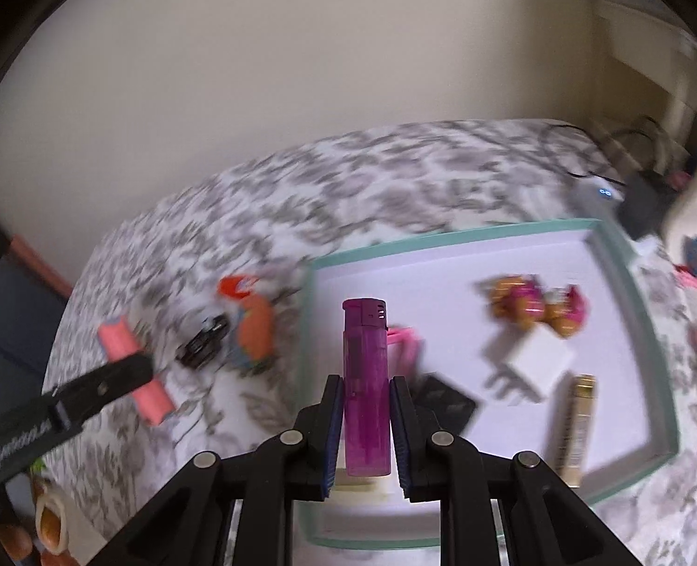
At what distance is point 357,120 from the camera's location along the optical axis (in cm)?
43.9

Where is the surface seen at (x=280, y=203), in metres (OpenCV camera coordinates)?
(-0.093, -0.111, 0.377)

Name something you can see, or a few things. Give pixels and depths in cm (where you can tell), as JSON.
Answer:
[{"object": "floral cover", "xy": [180, 240], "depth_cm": 41.9}, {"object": "tray", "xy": [637, 306]}, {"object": "purple lighter", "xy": [366, 390], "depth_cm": 10.9}]

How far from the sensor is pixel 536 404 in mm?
162

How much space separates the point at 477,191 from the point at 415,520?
322mm

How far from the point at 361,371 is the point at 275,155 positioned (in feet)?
1.549

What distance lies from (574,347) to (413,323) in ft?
0.459

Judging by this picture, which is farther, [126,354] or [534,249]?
[534,249]

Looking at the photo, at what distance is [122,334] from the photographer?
0.125 m

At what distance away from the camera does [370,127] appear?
1.443ft

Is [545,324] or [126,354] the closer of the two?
[126,354]

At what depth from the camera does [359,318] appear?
0.120 metres

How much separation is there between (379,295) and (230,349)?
159 millimetres

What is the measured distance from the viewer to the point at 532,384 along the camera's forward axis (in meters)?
0.148

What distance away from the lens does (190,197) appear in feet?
1.660

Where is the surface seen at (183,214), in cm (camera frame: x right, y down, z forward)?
(-31.4, -13.6, 47.2)

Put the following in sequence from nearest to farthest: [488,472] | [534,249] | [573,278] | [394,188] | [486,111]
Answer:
[488,472] → [573,278] → [534,249] → [394,188] → [486,111]

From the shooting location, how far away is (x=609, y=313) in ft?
0.569
